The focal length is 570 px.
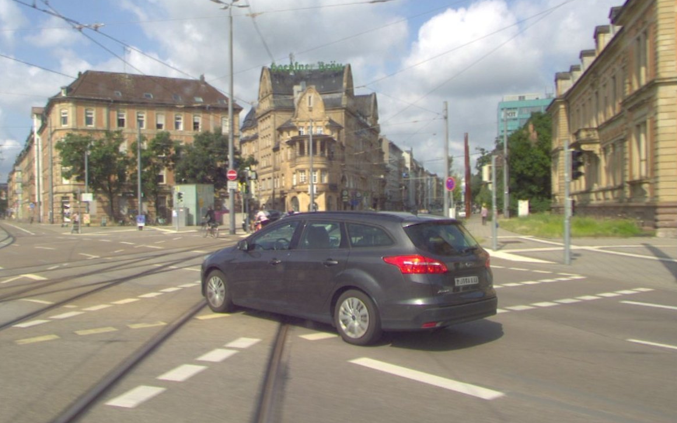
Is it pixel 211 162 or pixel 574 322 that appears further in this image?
pixel 211 162

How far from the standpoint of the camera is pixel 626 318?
8.99m

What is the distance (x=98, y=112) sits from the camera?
70.5 meters

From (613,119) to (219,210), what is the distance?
164 feet

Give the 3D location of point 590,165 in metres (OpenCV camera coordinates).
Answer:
(18.07, -3.21, 44.58)

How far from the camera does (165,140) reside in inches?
2626

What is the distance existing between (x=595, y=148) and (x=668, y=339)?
1488 inches

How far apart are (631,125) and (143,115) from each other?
59.6 metres

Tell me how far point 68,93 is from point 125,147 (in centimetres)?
946

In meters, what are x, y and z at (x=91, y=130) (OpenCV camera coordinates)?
(-31.61, -9.95, 69.97)

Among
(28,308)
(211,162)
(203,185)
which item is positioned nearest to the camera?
(28,308)

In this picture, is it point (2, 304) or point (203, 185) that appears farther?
point (203, 185)

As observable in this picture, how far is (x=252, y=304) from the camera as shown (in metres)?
7.53

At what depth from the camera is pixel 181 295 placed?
9.73 m

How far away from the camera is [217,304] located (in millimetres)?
8141

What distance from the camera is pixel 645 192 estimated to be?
27.9m

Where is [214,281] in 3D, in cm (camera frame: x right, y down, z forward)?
(-180, 97, 811)

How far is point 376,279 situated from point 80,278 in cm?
865

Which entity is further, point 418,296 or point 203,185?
point 203,185

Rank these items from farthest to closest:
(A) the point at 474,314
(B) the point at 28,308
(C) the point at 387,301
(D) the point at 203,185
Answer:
(D) the point at 203,185, (B) the point at 28,308, (A) the point at 474,314, (C) the point at 387,301

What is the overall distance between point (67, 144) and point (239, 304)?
60037mm

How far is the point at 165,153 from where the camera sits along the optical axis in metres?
70.1

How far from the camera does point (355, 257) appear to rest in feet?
20.8
